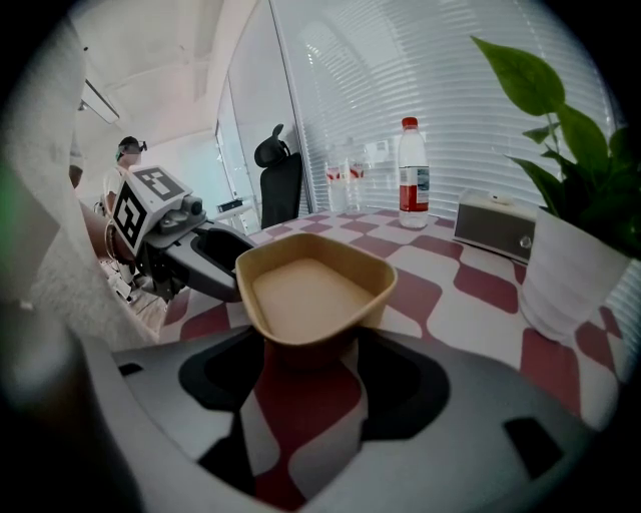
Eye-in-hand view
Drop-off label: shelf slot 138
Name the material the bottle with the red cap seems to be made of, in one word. Plastic
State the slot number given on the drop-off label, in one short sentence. The drop-off label gives slot number 138.
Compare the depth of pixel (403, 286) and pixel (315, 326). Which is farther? pixel (403, 286)
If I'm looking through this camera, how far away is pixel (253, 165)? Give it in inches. 48.9
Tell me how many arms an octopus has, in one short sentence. An octopus has eight arms.
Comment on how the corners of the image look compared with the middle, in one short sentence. The corners are black, while the middle is brightly lit.
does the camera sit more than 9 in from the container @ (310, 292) No
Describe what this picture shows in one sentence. A gripper is at a tan, tray-like container on a red and white checkered surface, with a bottle, a speaker-like box and a potted plant nearby and a person in the background.
